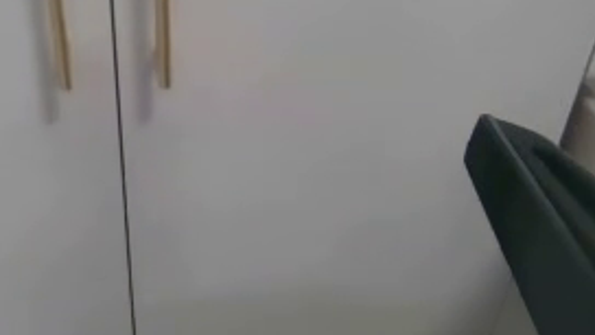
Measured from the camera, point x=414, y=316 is 82 centimetres away.
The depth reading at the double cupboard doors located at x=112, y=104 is 60 centimetres.
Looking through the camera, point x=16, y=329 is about 74 centimetres away.
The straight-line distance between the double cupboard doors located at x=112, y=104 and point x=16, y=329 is 31 centimetres.
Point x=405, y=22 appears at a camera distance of 61 centimetres.
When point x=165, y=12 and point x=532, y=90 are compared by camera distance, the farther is point x=532, y=90.
